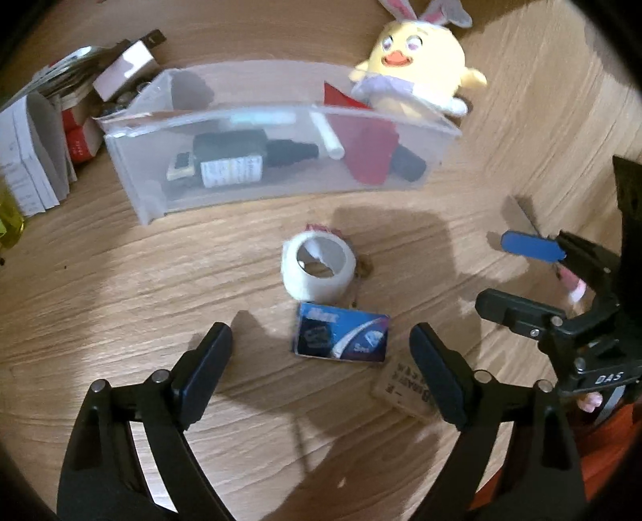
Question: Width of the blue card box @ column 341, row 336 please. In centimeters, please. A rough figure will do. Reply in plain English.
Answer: To fit around the blue card box @ column 341, row 336, the fingers should spread 3 centimeters.

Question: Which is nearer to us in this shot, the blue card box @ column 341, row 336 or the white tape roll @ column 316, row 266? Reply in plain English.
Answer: Checking the blue card box @ column 341, row 336 against the white tape roll @ column 316, row 266, the one with less depth is the blue card box.

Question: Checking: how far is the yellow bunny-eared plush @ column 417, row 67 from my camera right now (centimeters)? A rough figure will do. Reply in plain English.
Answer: Seen from the camera, the yellow bunny-eared plush @ column 417, row 67 lies at a depth of 23 centimeters.

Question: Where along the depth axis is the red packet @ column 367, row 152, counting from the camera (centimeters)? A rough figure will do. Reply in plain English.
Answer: The red packet @ column 367, row 152 appears at a camera distance of 17 centimeters.

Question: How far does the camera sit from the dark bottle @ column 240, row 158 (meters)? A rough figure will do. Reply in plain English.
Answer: The distance between the lens and the dark bottle @ column 240, row 158 is 0.14 meters.

